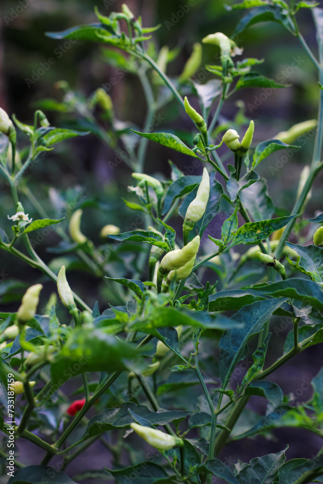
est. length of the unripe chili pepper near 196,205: 4.0 cm.
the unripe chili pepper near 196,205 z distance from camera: 27.9 cm.
